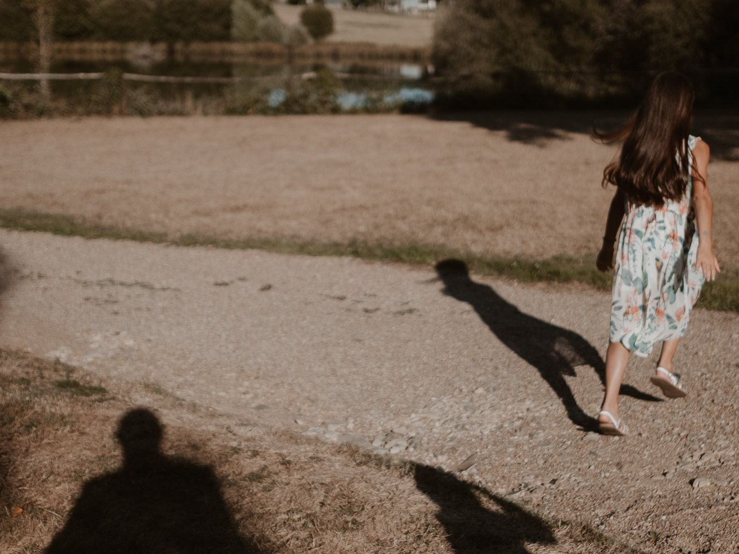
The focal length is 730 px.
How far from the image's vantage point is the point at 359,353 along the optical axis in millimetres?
5780

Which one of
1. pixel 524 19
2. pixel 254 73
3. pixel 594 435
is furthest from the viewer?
pixel 254 73

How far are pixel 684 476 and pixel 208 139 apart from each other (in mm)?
18144

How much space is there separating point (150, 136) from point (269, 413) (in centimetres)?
1725

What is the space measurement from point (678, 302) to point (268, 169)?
12.3 m

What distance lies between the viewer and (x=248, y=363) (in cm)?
566

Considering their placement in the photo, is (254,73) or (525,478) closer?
(525,478)

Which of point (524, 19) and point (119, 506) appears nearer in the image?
point (119, 506)

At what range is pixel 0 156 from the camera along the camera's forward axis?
1691 cm

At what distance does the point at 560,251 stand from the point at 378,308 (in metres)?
2.85

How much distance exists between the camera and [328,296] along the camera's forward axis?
7.32 metres

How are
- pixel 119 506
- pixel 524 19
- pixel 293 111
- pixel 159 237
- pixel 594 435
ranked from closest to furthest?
pixel 119 506
pixel 594 435
pixel 159 237
pixel 293 111
pixel 524 19

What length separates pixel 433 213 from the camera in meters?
11.1

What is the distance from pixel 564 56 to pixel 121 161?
2204 cm

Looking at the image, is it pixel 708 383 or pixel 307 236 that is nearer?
pixel 708 383

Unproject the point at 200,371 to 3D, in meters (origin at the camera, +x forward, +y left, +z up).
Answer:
(5.52, 1.26, -0.71)

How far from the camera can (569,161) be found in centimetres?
1596

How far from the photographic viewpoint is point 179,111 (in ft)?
81.3

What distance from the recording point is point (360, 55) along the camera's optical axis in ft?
226

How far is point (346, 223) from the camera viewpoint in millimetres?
10596

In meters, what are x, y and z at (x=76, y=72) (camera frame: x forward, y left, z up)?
(45.31, 17.36, 12.14)

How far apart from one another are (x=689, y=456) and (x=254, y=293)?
4.74m

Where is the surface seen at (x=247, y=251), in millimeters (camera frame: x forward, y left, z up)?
(9169, 1491, 307)
